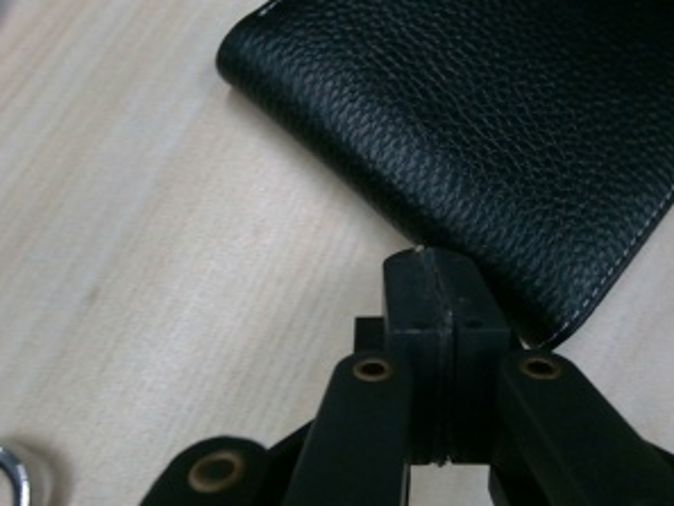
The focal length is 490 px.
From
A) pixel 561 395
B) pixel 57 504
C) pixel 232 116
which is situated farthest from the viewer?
pixel 232 116

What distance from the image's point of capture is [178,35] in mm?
135

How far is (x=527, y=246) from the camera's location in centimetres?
10.4

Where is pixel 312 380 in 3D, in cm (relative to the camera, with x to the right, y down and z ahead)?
(-0.5, 2.9, 11.3)

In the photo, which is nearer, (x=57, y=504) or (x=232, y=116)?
(x=57, y=504)

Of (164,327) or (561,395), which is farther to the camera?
(164,327)

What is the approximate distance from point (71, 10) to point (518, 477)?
153 millimetres

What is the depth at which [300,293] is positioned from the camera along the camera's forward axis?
11.8 cm

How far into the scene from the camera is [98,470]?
0.109 m

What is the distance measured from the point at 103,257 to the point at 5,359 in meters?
0.029

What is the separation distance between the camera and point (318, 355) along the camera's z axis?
0.377 ft

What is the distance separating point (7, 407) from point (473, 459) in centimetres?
9.9

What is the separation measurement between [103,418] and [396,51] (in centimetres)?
10.7

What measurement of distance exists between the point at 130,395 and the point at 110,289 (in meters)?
0.025

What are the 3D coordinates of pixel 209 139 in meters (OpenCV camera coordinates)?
(-0.032, -0.029, 0.128)

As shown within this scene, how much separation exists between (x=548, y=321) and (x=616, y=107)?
0.198 ft

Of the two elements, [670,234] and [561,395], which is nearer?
[561,395]

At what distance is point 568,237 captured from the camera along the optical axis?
0.107m

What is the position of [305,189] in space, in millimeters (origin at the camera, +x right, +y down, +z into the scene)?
(-8, -16, 125)

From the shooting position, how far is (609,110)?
11.5cm

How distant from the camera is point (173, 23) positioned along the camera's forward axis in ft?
0.448

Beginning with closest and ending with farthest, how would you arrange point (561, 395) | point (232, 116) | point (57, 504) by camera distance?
point (561, 395) → point (57, 504) → point (232, 116)

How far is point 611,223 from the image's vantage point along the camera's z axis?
0.107m
